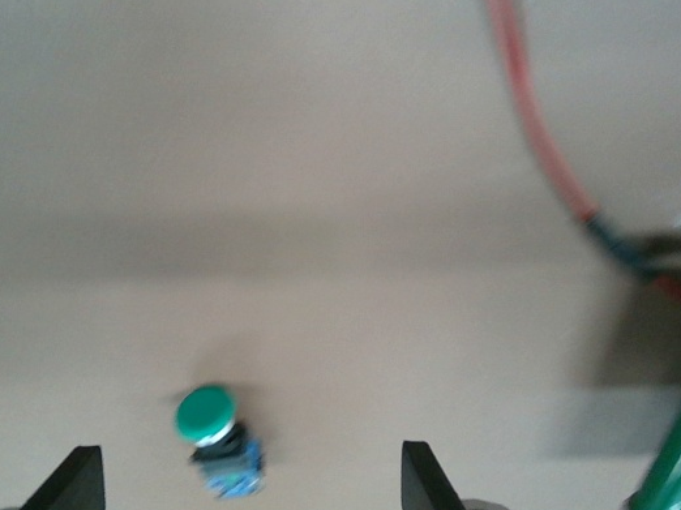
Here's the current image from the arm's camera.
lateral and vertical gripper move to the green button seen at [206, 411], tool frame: 40 millimetres to the left; 42 millimetres down
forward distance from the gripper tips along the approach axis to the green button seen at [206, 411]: 145 millimetres
